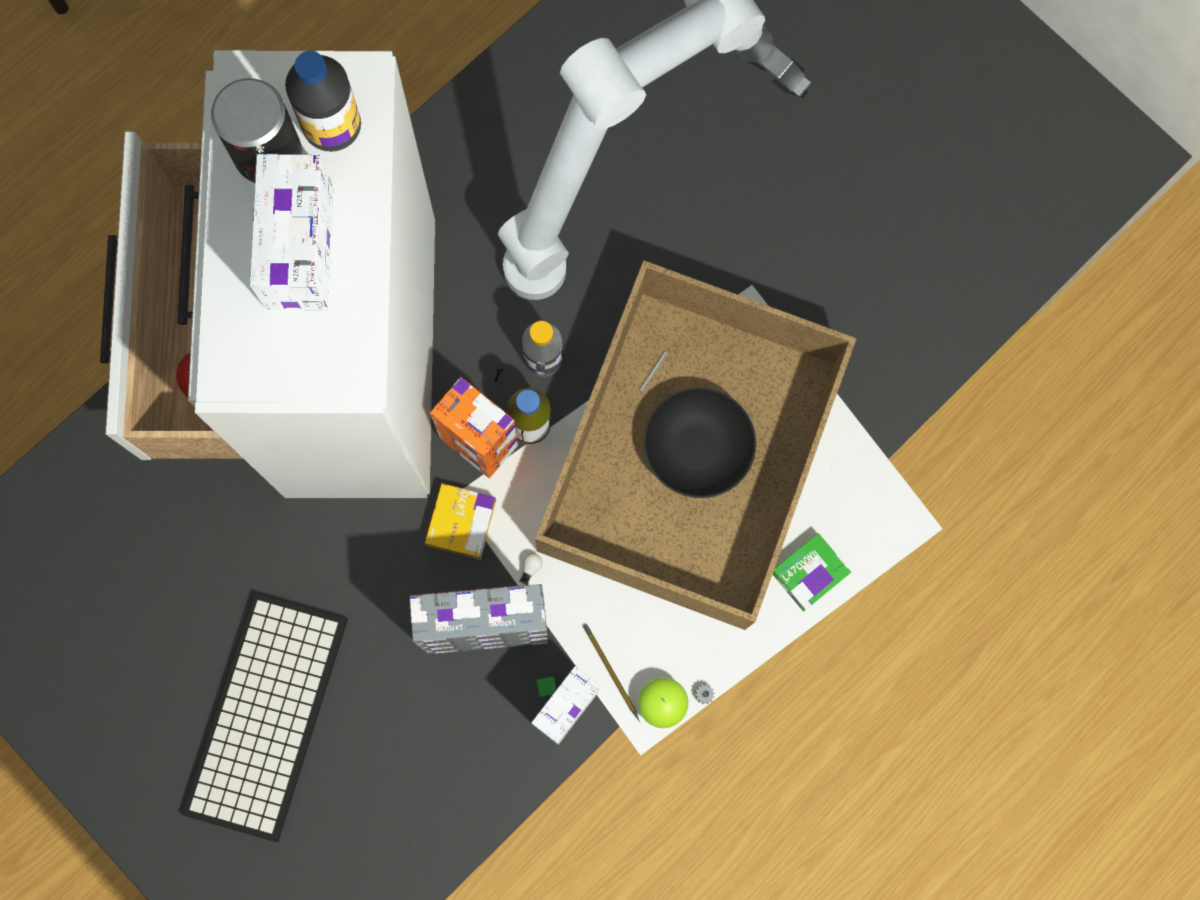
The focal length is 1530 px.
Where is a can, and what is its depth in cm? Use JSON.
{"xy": [253, 123], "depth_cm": 152.9}
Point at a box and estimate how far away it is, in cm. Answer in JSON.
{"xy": [811, 572], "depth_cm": 204.5}
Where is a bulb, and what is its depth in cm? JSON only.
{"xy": [530, 567], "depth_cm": 204.4}
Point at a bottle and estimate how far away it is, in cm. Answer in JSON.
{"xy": [542, 349], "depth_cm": 201.5}
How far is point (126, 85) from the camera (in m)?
3.009
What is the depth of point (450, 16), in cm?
305.3
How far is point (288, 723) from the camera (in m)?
2.003
